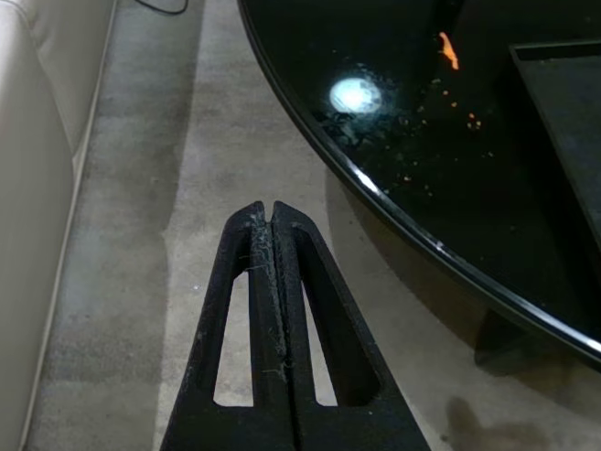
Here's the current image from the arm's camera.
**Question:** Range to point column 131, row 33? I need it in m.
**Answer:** 1.136m

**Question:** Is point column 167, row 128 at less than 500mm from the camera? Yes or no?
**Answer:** no

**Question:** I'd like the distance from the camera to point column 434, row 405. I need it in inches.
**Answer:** 31.6in

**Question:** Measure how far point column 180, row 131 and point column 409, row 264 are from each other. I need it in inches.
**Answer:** 17.3in

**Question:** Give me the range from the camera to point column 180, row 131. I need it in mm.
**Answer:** 1019mm

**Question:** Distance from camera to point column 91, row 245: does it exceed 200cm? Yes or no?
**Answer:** no

